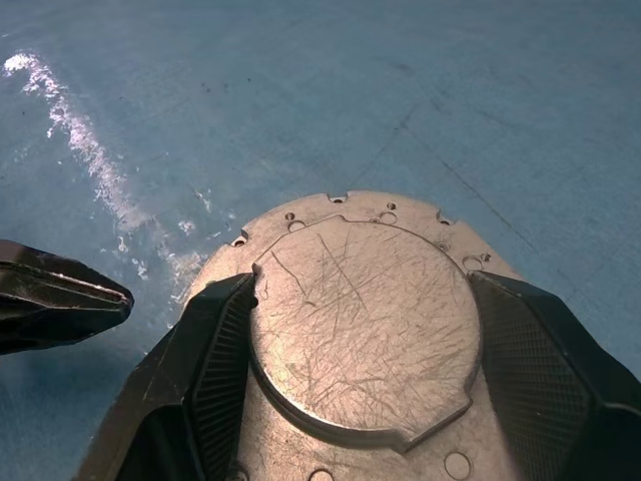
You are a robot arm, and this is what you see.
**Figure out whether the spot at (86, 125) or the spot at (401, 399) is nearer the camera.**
Between the spot at (401, 399) and the spot at (86, 125), the one more in the foreground is the spot at (401, 399).

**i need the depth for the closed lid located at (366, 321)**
The camera depth at the closed lid located at (366, 321) is 9.2 cm.

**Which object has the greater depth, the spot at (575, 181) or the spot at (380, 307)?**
Comparing the spot at (575, 181) with the spot at (380, 307), the object at greater depth is the spot at (575, 181).

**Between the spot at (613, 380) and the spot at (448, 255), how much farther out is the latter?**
With the spot at (613, 380) set to zero depth, the spot at (448, 255) sits at 4.2 cm.

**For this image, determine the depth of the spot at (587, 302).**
The spot at (587, 302) is at a depth of 14.1 cm.

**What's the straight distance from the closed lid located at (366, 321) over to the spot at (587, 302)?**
Going straight from the closed lid located at (366, 321) to the spot at (587, 302) covers 9.9 cm.

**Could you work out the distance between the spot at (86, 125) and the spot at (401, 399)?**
distance from the spot at (86, 125) to the spot at (401, 399) is roughly 23.0 cm

